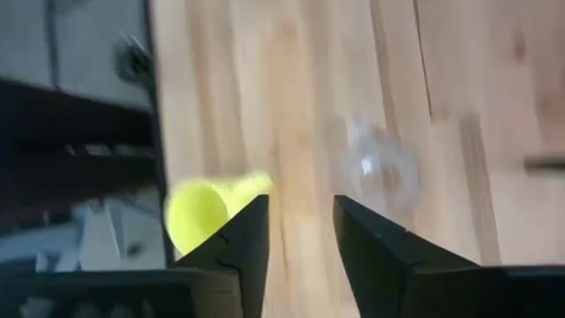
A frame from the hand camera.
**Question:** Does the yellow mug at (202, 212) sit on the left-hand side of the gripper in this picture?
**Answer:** Yes

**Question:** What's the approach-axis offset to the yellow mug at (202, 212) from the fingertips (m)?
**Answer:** Around 0.220 m

